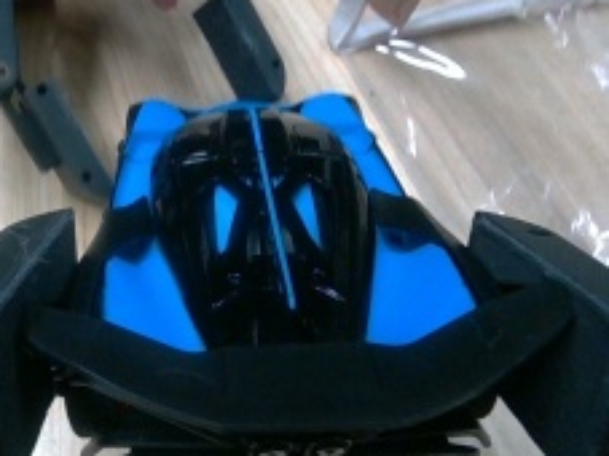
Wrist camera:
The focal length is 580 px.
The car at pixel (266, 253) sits 8.6 cm from the camera.
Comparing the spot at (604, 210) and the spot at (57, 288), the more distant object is the spot at (604, 210).
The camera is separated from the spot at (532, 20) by 26.8 cm.
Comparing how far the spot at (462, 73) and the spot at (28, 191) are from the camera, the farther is the spot at (462, 73).
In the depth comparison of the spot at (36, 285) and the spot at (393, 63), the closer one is the spot at (36, 285).
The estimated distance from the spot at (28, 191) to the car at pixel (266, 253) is 12.7 cm.
